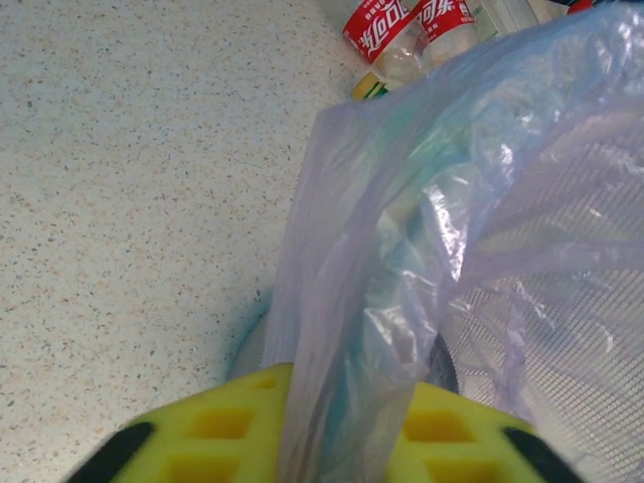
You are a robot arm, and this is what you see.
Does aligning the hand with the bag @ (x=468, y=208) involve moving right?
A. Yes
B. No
A
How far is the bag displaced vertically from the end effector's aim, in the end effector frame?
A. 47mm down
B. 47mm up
B
